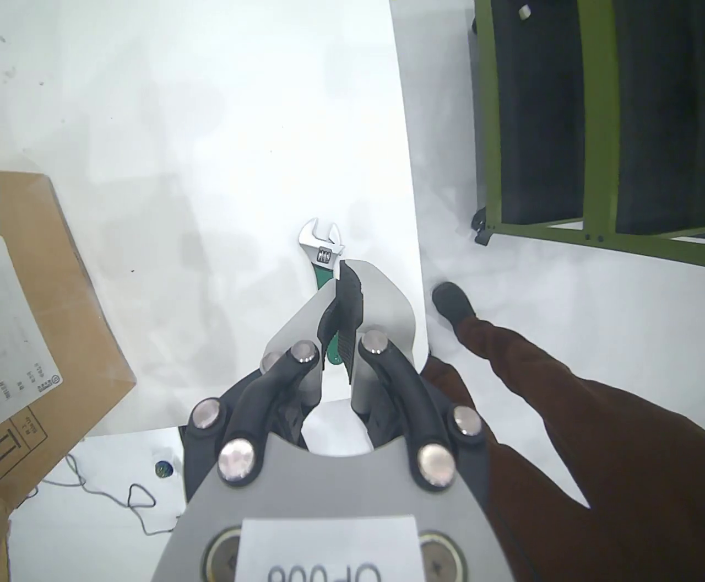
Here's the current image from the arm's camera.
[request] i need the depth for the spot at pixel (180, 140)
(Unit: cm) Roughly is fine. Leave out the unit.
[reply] 23
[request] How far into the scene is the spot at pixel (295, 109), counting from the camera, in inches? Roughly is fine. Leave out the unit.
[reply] 9
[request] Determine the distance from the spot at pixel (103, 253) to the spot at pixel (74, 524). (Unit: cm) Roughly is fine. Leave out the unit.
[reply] 187
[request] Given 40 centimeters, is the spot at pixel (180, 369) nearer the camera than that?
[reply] Yep.
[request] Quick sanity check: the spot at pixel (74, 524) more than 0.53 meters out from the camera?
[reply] Yep.
